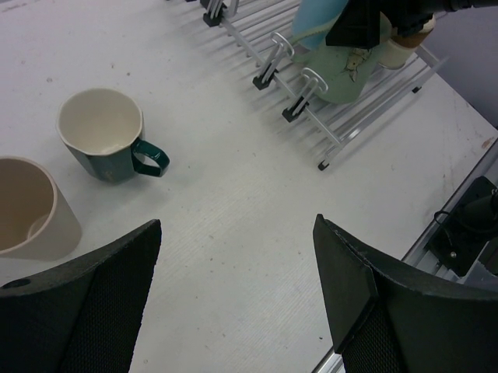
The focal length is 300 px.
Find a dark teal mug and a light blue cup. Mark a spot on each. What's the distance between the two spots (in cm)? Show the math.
Dark teal mug: at (101, 120), depth ≈ 34.0 cm
Light blue cup: at (313, 13), depth ≈ 46.1 cm
Difference in the image plane ≈ 32.7 cm
Depth difference = 46.1 - 34.0 = 12.1 cm
Distance = sqrt(difference in the image plane^2 + depth difference^2) = sqrt(32.7^2 + 12.1^2) = 34.9 cm
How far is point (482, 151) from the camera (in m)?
0.590
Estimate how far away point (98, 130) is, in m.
0.343
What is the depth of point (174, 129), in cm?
45.2
